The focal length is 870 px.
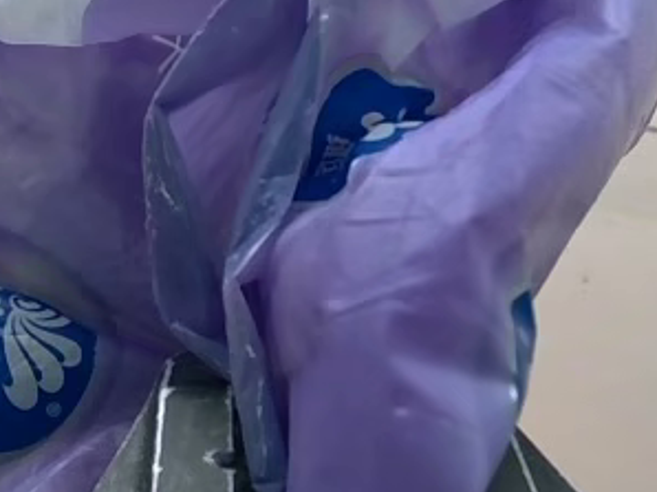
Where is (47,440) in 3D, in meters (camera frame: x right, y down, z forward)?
(-0.035, 0.024, 0.104)

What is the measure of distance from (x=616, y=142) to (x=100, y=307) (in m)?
0.06

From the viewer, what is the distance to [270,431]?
0.229 feet

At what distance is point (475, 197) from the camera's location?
6.6 centimetres

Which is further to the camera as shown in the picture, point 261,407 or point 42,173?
point 42,173

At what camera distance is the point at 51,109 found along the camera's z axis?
4.03 inches

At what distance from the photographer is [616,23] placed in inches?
3.35

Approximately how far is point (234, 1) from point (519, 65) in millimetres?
27

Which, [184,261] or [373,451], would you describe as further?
[184,261]

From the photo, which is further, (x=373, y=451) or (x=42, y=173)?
(x=42, y=173)

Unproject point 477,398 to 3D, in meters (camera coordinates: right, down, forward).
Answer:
(0.010, 0.011, 0.063)

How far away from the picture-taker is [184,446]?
72 mm

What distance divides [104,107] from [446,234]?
53 millimetres

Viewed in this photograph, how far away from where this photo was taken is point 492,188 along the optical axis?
2.66 inches

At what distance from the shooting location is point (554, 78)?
0.08 metres

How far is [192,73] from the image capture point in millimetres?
86

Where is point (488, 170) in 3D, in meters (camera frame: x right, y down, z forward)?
(0.012, -0.006, 0.069)

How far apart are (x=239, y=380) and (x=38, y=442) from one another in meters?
0.04

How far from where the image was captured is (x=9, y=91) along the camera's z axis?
103mm

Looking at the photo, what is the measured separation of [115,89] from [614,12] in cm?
5.3

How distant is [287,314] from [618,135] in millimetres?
36
